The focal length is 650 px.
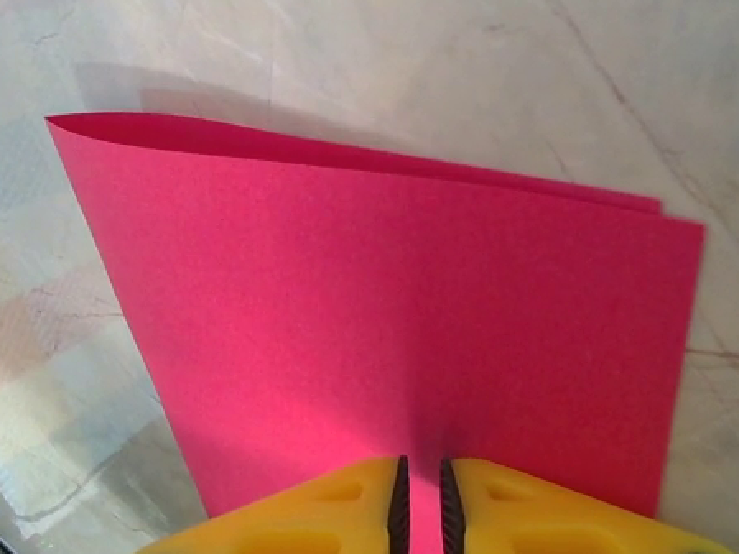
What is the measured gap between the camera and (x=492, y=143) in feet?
0.208

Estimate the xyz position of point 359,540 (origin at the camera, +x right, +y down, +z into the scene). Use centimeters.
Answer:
(-0.1, 2.7, 6.8)

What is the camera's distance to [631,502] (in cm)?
7.4

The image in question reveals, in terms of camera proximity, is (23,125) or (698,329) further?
(23,125)

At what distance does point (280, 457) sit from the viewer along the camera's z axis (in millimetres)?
122

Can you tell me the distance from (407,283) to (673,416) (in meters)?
0.033

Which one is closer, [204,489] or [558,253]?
[558,253]

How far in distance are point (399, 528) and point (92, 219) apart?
0.256ft

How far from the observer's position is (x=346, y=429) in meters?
0.103

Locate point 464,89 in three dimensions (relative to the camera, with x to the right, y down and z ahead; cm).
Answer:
(0.9, -1.9, 6.2)

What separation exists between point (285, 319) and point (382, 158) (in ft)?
0.113

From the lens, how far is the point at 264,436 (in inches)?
4.78

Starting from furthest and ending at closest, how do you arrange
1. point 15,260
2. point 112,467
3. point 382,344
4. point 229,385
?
point 112,467 → point 15,260 → point 229,385 → point 382,344

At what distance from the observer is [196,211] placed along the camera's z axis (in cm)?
9.8

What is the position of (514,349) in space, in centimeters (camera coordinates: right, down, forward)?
(1.6, 0.8, 7.3)

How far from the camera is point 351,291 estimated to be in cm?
8.5

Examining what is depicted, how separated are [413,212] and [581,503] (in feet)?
0.125

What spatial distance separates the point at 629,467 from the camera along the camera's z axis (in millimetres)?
71

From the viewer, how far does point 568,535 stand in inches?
2.74

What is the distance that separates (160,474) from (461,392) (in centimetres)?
12.0

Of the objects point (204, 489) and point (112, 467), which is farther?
point (112, 467)

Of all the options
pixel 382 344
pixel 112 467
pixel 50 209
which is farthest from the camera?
pixel 112 467
